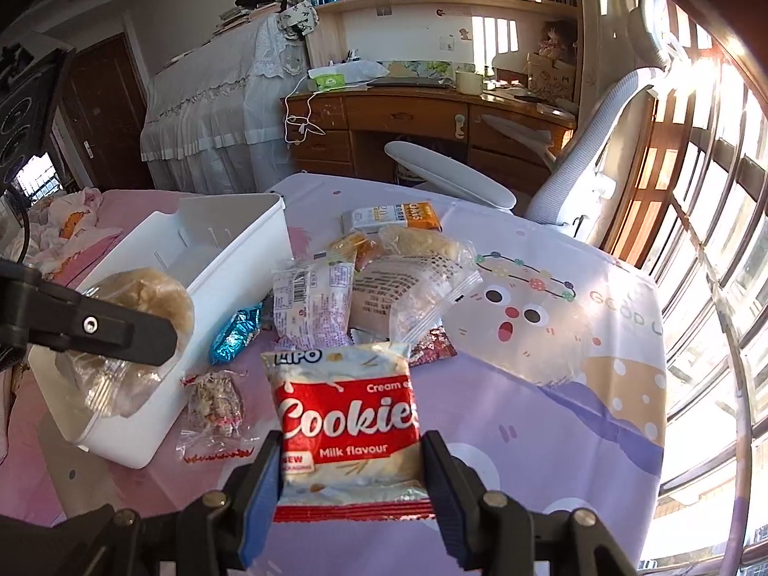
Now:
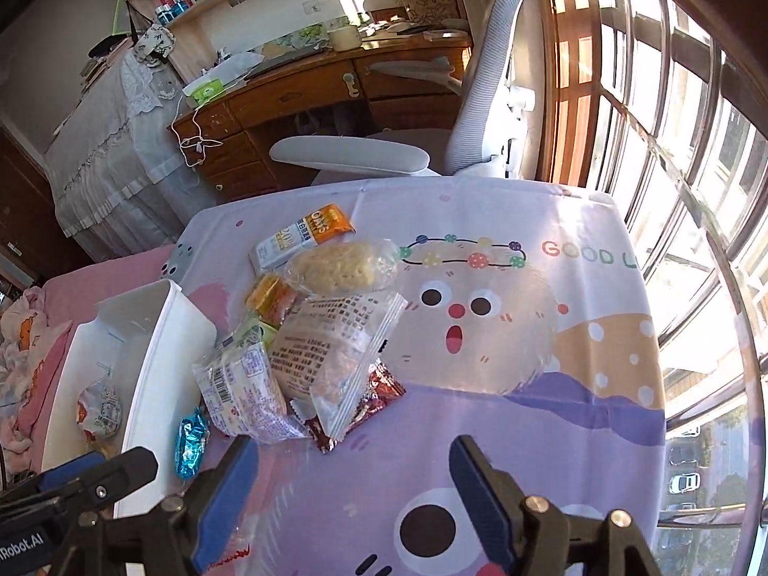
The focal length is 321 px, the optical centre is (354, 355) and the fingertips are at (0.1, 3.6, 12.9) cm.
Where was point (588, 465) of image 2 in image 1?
[595, 468]
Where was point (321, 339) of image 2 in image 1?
[411, 274]
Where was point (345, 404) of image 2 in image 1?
[416, 329]
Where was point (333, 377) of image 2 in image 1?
[415, 304]
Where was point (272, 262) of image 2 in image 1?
[364, 226]
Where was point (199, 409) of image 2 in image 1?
[260, 306]
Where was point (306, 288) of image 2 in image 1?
[397, 248]
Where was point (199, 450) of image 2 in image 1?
[243, 342]
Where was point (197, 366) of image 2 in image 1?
[278, 269]
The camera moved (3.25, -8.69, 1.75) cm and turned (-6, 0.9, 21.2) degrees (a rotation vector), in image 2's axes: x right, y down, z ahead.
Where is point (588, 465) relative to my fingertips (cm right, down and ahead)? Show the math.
In image 1: (595, 468)
Lens distortion: too large to triangulate
Depth ≈ 18.0 cm
Right of the camera ≈ 17.4 cm
Down from the camera ≈ 8.2 cm
From the fingertips = (right, down, depth) - fingertips = (17.4, 8.2, 18.0) - (0.1, 3.6, 12.9) = (17.3, 4.6, 5.1) cm
Between the fingers? no
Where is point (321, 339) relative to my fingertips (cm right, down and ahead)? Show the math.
In image 1: (411, 274)
Lens distortion: small
With the camera's turn undone = (411, 274) rotated by (6, -0.9, -21.2) degrees = (367, 223)
Disparity in y = 223 - 339 = -116 px
Pixels from centre = 223 - 355 = -132 px
Depth = (focal length * move down - pixels from centre * move ahead) / disparity = (321 * (-8.69) - (-132) * 1.75) / (-116) = (-2789.49 - (-231)) / (-116) = -2558.49 / (-116) = 22.1 cm
Right of the camera = (x - centre x) * depth / focal length = (321 - 354) * 22.1 / 321 = -2.3 cm
Down from the camera = (y - centre y) * depth / focal length = (339 - 355) * 22.1 / 321 = -1.1 cm
From the fingertips = (right, down, depth) - fingertips = (-2.3, -1.1, 22.1) - (0.1, 3.6, 12.9) = (-2.4, -4.7, 9.2) cm
Between the fingers? no
